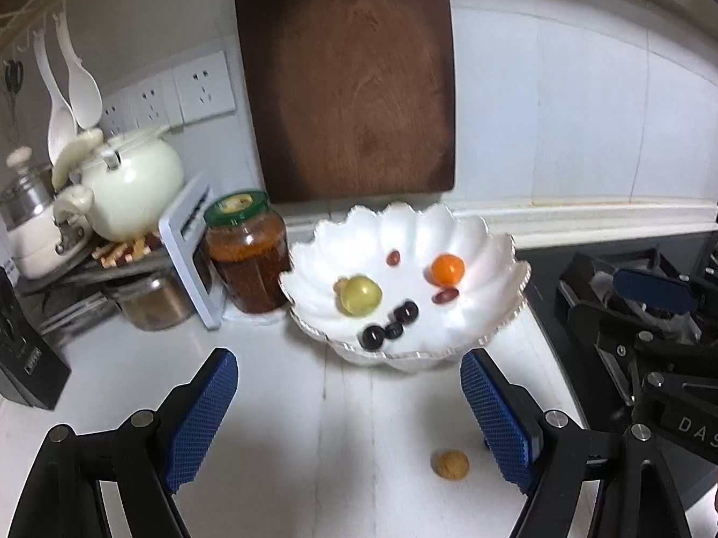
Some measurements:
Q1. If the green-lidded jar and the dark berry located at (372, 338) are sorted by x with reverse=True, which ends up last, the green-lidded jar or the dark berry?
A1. The green-lidded jar.

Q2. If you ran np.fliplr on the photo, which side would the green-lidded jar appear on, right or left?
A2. Right.

